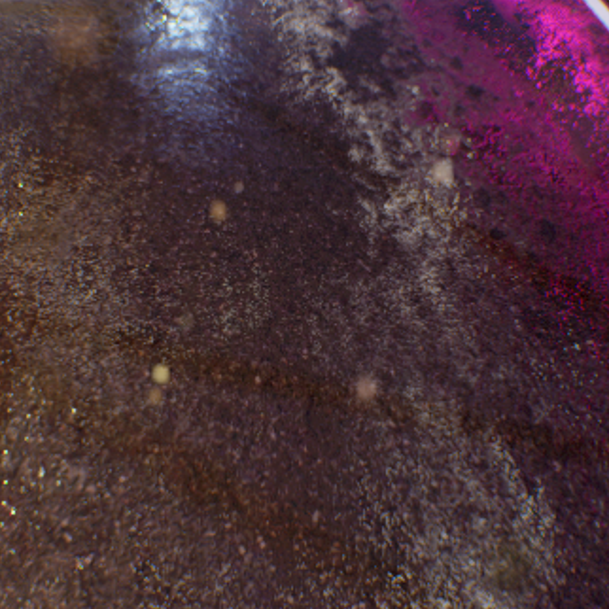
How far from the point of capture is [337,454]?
7.12 feet

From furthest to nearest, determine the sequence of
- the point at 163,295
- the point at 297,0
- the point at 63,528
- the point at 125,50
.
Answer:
1. the point at 297,0
2. the point at 125,50
3. the point at 163,295
4. the point at 63,528

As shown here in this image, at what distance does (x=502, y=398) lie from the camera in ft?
7.92

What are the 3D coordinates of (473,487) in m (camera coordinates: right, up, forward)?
(0.59, -0.64, 2.17)

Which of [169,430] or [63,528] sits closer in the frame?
[63,528]

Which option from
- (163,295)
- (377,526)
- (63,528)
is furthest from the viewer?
(163,295)

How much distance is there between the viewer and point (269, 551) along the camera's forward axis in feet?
6.36

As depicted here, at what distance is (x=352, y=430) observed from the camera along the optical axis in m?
2.24

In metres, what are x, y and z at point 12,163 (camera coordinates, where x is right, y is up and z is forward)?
(-1.40, 0.67, 2.82)

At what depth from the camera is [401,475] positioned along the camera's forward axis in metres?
2.16

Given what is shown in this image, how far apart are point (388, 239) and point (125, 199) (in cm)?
124

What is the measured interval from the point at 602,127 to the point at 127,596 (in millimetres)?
3555

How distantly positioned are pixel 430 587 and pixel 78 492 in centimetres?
116

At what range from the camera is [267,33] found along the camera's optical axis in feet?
12.6

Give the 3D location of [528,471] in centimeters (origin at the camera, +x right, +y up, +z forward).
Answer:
(80, -60, 224)

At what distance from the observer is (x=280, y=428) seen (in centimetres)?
220

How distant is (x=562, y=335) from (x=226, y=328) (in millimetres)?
1442

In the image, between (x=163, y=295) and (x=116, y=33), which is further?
(x=116, y=33)

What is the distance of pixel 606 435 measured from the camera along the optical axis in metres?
2.38

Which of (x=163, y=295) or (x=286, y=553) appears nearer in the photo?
(x=286, y=553)

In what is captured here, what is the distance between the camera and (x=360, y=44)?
12.8 feet

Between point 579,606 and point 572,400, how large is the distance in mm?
770

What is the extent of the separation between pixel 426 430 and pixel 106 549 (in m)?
1.17
